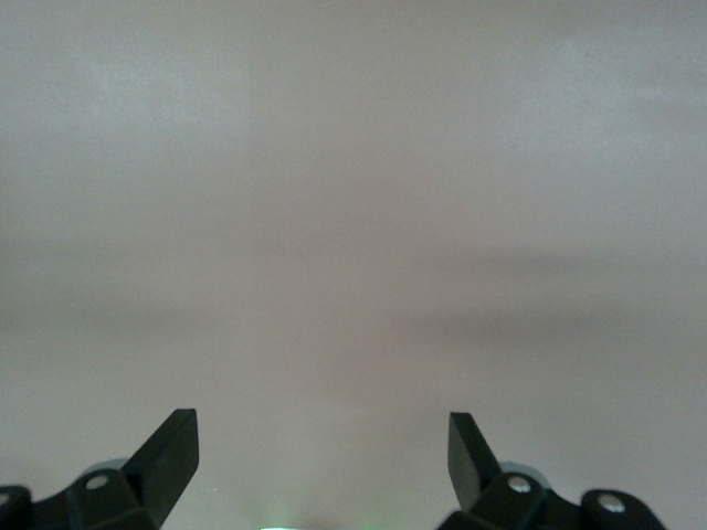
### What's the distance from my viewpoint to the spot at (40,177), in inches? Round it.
~20in.

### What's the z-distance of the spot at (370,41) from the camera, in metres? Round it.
~0.46m.

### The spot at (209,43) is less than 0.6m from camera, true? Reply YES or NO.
YES.

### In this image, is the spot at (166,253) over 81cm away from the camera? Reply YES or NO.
NO.

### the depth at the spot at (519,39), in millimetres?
~460mm.

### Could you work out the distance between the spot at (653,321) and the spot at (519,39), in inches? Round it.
~15in.

